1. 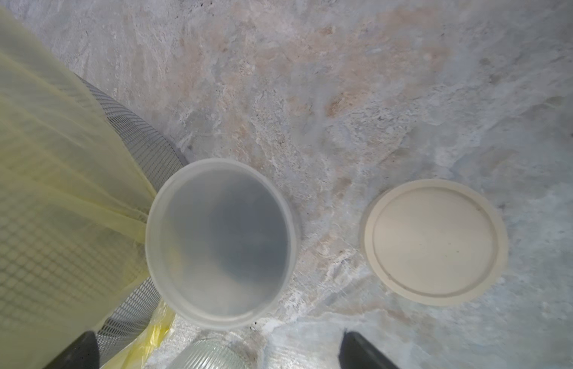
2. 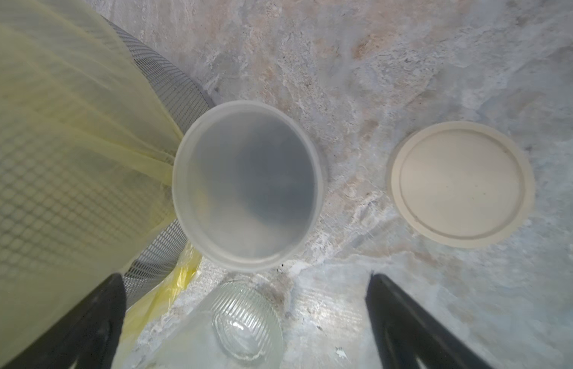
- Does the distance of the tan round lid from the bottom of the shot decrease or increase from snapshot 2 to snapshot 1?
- decrease
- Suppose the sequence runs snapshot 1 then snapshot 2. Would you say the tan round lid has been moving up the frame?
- yes
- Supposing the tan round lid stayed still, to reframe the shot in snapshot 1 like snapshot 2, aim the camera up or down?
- down
